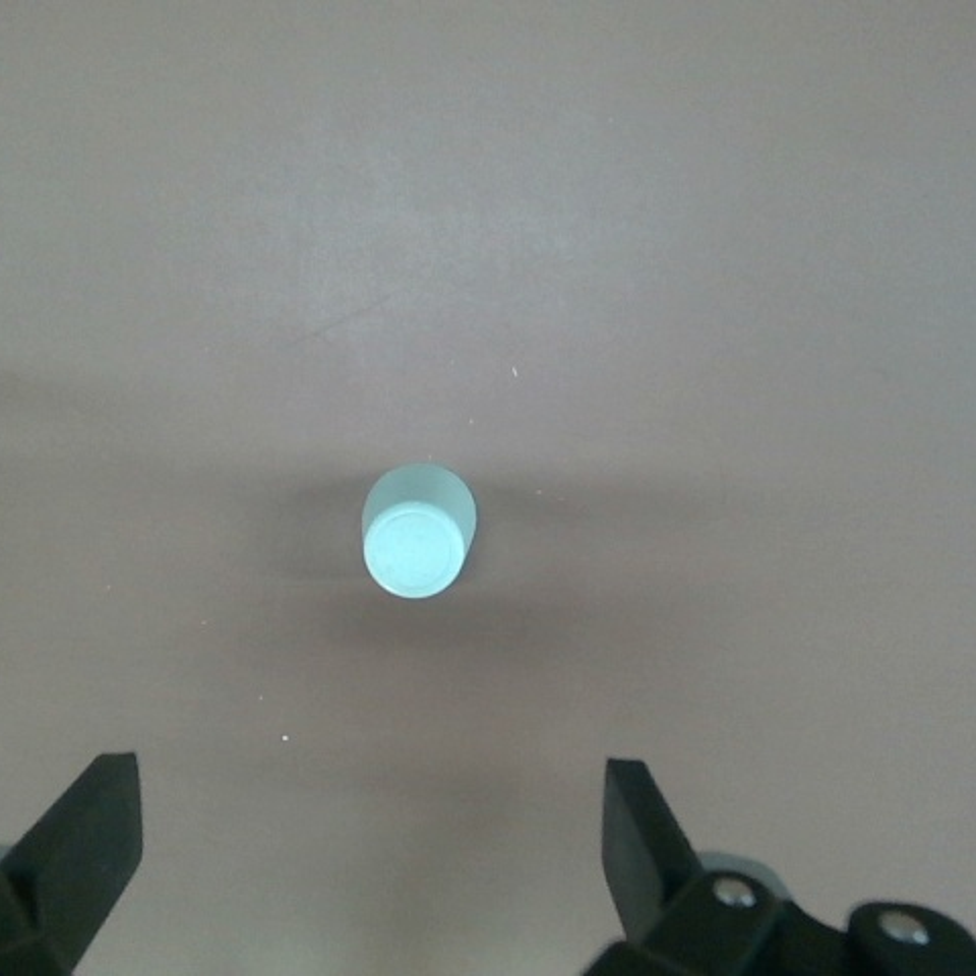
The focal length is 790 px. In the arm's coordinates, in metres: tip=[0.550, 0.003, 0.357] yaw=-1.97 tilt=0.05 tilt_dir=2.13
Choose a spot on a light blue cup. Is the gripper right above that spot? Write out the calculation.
Light blue cup: pixel (419, 509)
Going straight down, the gripper lands at: (421, 522)
Error right in the picture: about 0.000 m
Error up in the picture: about 0.008 m
Picture right, in the arm's axes = (cos(yaw), sin(yaw)) = (cos(-1.97), sin(-1.97)) = (-0.389, -0.921)
Picture up, in the arm's axes = (-sin(yaw), cos(yaw)) = (0.921, -0.389)
Move = error right * picture right + error up * picture up = 0.000 * (-0.389, -0.921) + 0.008 * (0.921, -0.389) = (0.007, -0.003) m
Goal = tip + move = (0.550, 0.003) + (0.007, -0.003) = (0.557, 0.000) m
Distance to move = sqrt(0.007^2 + (-0.003)^2) = 0.008 m
Lined up (within 0.02 m)? 0.008 < 0.02, so yes
